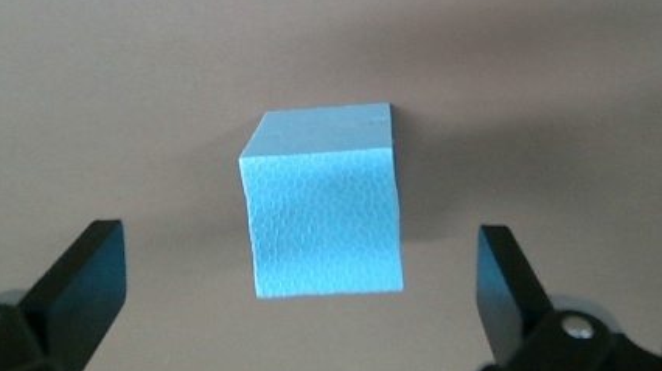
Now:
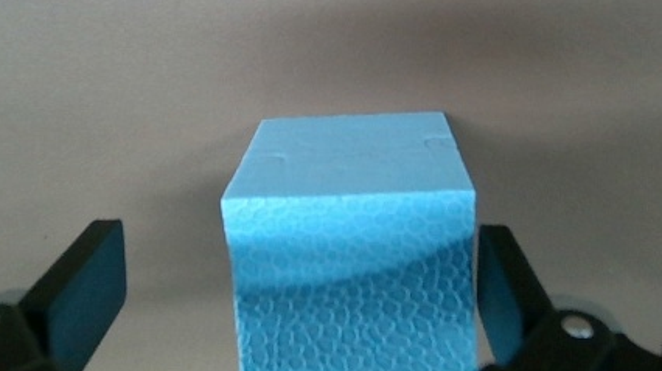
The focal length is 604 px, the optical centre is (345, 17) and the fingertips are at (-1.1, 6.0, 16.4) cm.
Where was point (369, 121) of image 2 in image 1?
[338, 111]
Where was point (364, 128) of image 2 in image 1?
[334, 115]
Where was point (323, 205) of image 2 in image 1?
[300, 160]
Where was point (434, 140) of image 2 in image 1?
[377, 121]
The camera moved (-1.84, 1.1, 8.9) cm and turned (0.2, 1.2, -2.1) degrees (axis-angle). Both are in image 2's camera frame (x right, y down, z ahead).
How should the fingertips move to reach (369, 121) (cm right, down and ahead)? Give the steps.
Match in image 1: (338, 111)
Lens distortion: small
With the camera's turn undone = (338, 111) rotated by (-0.2, -1.2, 2.1) degrees = (322, 113)
Parallax in x = 322 − 369 = -47 px
Pixels from centre = 322 − 345 = -23 px
Depth = (focal length × move right − pixels from centre × move ahead) ÷ parallax = (604 × (-1.84) − (-23) × 8.9) ÷ (-47) = (-1111.36 − (-204.7)) ÷ (-47) = -906.66 ÷ (-47) = 19.3 cm
Right of the camera = (x − centre x) × depth ÷ focal length = (369 − 345) × 19.3 ÷ 604 = 0.8 cm
Down from the camera = (y − centre y) × depth ÷ focal length = (121 − 17) × 19.3 ÷ 604 = 3.3 cm
From the fingertips = (right, down, depth) − fingertips = (0.8, 3.3, 19.3) − (-1.1, 6.0, 16.4) = (1.9, -2.7, 2.9) cm
Would closing now pinch that exact spot? no
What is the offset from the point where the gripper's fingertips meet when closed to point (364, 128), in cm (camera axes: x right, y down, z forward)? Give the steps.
Match in image 1: (334, 115)
Lens distortion: small
With the camera's turn undone = (334, 115) rotated by (-0.2, -1.2, 2.1) degrees = (318, 117)
Parallax in x = 318 − 364 = -46 px
Pixels from centre = 318 − 345 = -27 px
Depth = (focal length × move right − pixels from centre × move ahead) ÷ parallax = (604 × (-1.84) − (-27) × 8.9) ÷ (-46) = (-1111.36 − (-240.3)) ÷ (-46) = -871.06 ÷ (-46) = 18.9 cm
Right of the camera = (x − centre x) × depth ÷ focal length = (364 − 345) × 18.9 ÷ 604 = 0.6 cm
Down from the camera = (y − centre y) × depth ÷ focal length = (128 − 17) × 18.9 ÷ 604 = 3.5 cm
From the fingertips = (right, down, depth) − fingertips = (0.6, 3.5, 18.9) − (-1.1, 6.0, 16.4) = (1.7, -2.5, 2.5) cm
Would closing now pinch that exact spot? no
